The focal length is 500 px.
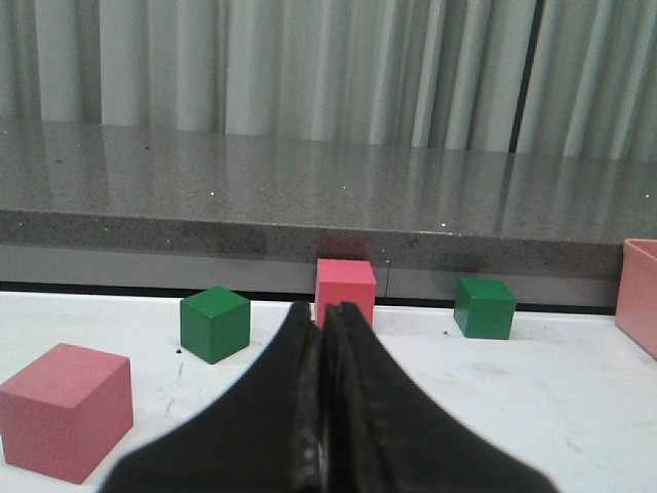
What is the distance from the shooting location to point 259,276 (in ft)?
1.929

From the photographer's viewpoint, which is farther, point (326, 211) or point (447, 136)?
point (447, 136)

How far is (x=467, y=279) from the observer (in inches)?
22.45

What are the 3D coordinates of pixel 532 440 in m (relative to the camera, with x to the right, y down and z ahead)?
(0.159, 0.169, 0.397)

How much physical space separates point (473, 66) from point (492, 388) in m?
0.878

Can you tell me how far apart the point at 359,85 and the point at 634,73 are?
2.062ft

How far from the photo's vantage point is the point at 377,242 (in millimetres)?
575

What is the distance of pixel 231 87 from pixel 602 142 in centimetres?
89.7

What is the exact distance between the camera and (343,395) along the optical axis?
8.4 centimetres

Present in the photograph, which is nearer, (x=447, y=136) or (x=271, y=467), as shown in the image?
(x=271, y=467)

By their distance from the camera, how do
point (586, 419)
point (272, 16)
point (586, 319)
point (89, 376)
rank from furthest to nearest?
1. point (272, 16)
2. point (586, 319)
3. point (586, 419)
4. point (89, 376)

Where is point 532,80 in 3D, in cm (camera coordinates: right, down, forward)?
(46.4, -32.7, 116.0)

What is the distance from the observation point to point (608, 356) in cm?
52.8

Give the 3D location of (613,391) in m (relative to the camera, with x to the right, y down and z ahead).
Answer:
(0.262, 0.155, 0.468)

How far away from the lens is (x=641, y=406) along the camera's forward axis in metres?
0.451

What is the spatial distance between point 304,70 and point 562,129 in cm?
63.1

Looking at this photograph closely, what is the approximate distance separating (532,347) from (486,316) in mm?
58

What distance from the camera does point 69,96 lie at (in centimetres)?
110.9

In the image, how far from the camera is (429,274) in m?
0.593

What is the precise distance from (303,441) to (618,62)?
1359mm

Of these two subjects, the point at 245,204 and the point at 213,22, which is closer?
the point at 245,204

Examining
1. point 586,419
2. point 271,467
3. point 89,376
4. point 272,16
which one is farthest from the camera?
point 272,16

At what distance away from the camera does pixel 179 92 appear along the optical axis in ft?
3.696
